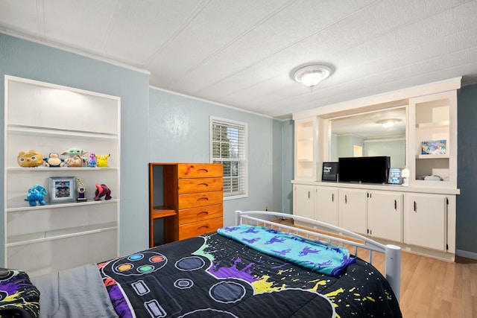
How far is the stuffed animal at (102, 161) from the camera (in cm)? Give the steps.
Endpoints: (95, 155), (110, 155)
Actual size ≈ 15.7 cm
Size in the image = 110 - 95 = 15 px
Focal length ≈ 220 px
Distance = focal length · actual size / size in the image = 220 · 15.7 / 15 = 230.3 cm
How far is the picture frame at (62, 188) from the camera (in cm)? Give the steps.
Endpoints: (48, 189), (76, 189)
Actual size ≈ 26.2 cm
Size in the image = 76 - 48 = 28 px
Distance = focal length · actual size / size in the image = 220 · 26.2 / 28 = 205.9 cm
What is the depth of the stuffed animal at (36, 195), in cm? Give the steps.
Endpoints: (26, 194), (47, 194)
Actual size ≈ 18.0 cm
Size in the image = 47 - 26 = 21 px
Distance = focal length · actual size / size in the image = 220 · 18.0 / 21 = 188.6 cm
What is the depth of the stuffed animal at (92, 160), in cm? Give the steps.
Endpoints: (92, 152), (92, 167)
Actual size ≈ 14.8 cm
Size in the image = 167 - 152 = 15 px
Distance = focal length · actual size / size in the image = 220 · 14.8 / 15 = 217.1 cm
